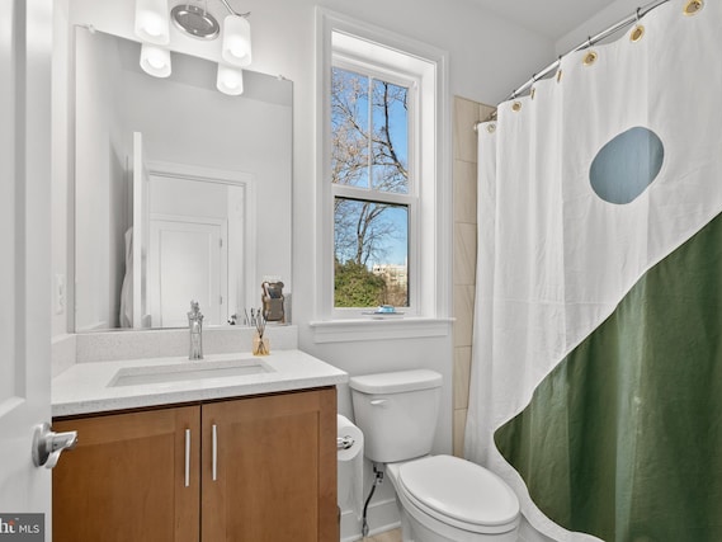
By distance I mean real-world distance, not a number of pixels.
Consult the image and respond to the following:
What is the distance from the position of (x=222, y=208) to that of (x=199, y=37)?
0.64 meters

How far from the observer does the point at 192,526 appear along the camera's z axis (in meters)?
0.98

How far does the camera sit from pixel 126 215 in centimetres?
140

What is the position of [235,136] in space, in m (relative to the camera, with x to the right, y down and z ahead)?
(-0.51, -0.54, 1.56)

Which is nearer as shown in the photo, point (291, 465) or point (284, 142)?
point (291, 465)

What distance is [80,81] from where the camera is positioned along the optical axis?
132cm

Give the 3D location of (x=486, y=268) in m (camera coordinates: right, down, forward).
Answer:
(0.63, -0.01, 1.91)

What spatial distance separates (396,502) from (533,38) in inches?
102

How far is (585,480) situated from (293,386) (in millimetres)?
1213

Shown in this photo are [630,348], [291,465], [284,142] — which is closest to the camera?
[291,465]

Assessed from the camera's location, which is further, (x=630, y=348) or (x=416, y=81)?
(x=416, y=81)

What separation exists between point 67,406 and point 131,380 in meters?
0.39

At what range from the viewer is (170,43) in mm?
1453

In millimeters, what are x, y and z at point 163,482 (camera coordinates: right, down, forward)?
(-492, 527, 959)

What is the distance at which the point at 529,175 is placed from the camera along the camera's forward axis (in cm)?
170

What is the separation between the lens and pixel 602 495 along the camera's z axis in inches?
55.6

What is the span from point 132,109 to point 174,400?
1081 mm

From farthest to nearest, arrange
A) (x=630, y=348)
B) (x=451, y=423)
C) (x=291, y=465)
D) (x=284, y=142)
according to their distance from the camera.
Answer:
(x=451, y=423), (x=284, y=142), (x=630, y=348), (x=291, y=465)

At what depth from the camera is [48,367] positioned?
2.38 feet

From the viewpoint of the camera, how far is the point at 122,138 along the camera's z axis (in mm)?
1395

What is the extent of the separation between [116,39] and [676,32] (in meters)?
1.87

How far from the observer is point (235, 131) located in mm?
1558
